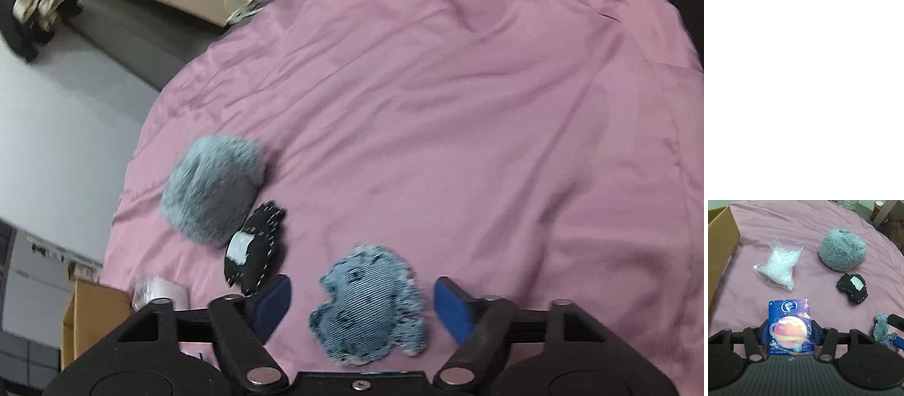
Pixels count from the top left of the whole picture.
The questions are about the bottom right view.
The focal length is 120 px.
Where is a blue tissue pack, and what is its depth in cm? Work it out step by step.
Location: (789, 313)
Opposite edges: (768, 327), (811, 326)
Size in pixels = √((811 − 768)² + (327 − 326)²) = 43 px
Physical size ≈ 4.5 cm
Distance from the camera = focal length × physical size / size in pixels = 120 × 4.5 / 43 = 12.6 cm
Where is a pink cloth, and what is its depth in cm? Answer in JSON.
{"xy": [792, 218], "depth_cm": 28.4}
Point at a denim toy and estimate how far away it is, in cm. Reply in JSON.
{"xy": [883, 329], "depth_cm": 15.6}
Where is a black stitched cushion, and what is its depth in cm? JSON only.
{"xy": [852, 287], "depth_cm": 17.8}
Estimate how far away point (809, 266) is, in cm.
21.1
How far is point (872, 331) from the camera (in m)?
0.169
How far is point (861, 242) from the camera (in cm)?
16.9
